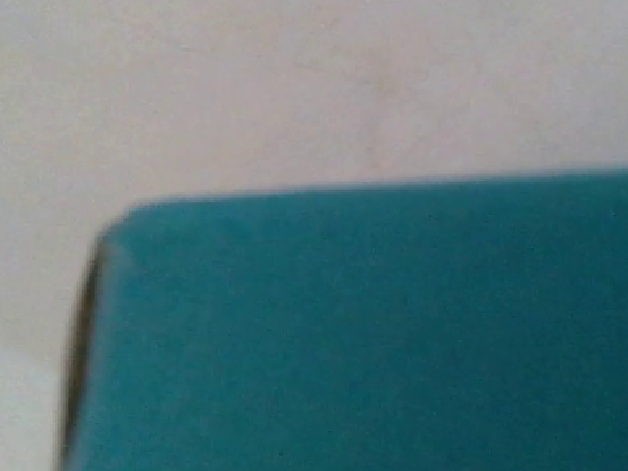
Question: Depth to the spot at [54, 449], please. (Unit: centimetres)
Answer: around 15.2 cm

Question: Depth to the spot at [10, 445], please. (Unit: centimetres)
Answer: around 15.4 cm

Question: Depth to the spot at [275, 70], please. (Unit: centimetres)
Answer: around 14.3 cm

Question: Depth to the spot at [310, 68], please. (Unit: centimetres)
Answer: around 14.2 cm

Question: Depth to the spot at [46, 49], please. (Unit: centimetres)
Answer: around 15.3 cm

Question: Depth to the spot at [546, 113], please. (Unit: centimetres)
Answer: around 13.3 cm

